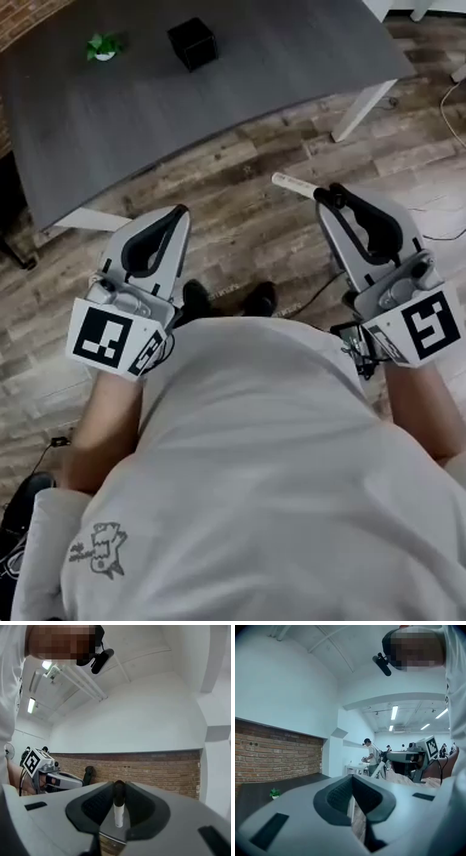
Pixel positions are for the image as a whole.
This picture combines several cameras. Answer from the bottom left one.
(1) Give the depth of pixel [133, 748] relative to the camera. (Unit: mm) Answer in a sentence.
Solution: Looking through the camera, pixel [133, 748] is about 1115 mm away.
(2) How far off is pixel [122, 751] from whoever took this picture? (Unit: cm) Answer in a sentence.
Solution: The estimated depth of pixel [122, 751] from the camera is 118.8 cm.
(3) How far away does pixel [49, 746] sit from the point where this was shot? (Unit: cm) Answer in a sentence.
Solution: The z-distance from the camera to pixel [49, 746] is 342.6 cm.
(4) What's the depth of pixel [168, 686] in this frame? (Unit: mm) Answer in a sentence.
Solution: Pixel [168, 686] is at a depth of 1072 mm.
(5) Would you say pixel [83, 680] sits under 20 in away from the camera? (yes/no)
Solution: no
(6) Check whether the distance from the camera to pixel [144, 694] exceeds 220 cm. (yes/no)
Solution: no
